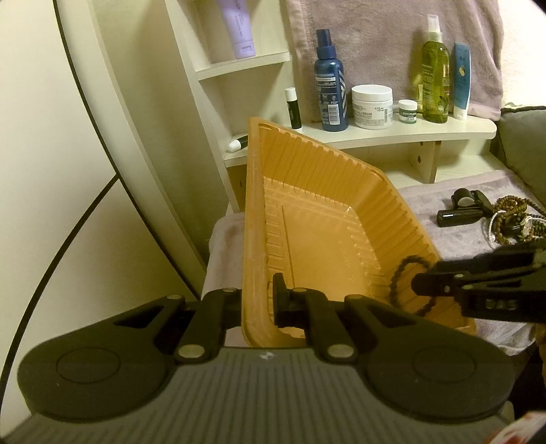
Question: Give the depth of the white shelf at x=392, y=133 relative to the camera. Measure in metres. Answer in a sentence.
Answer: The distance between the lens and the white shelf at x=392, y=133 is 0.329 metres.

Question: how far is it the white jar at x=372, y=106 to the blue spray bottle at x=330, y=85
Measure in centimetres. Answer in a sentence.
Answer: The estimated distance from the blue spray bottle at x=330, y=85 to the white jar at x=372, y=106 is 6.8 centimetres.

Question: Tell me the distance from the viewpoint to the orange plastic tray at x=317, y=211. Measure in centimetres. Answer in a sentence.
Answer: The range from the camera to the orange plastic tray at x=317, y=211 is 31.3 centimetres.

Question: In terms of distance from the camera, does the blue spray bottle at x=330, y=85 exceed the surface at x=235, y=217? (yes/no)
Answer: no

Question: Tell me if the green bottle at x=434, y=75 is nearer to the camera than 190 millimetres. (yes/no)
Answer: no

